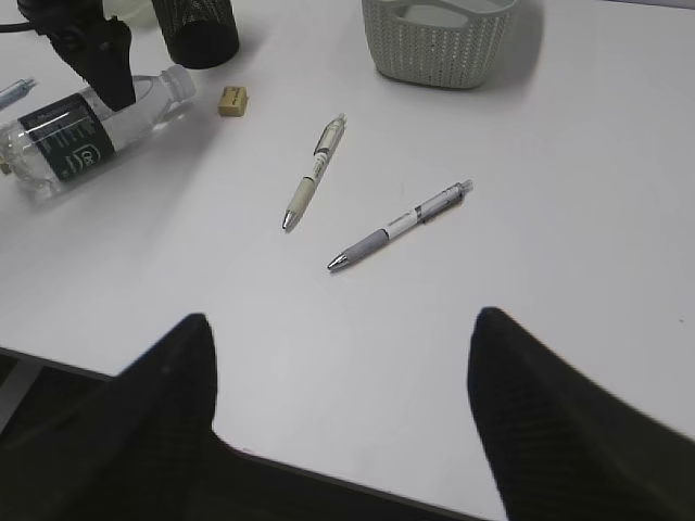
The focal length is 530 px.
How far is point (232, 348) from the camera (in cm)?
36.3
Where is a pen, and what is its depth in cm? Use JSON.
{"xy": [452, 195], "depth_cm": 43.0}
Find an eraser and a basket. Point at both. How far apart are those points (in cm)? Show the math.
Eraser: at (235, 98), depth ≈ 51.3 cm
Basket: at (426, 42), depth ≈ 48.2 cm
Difference across the image ≈ 18.4 cm
Depth difference = 51.3 − 48.2 = 3.1 cm
Total distance = √(difference across the image² + depth difference²) = √(18.4² + 3.1²) = 18.7 cm
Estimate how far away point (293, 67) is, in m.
0.559
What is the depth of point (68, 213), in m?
0.445
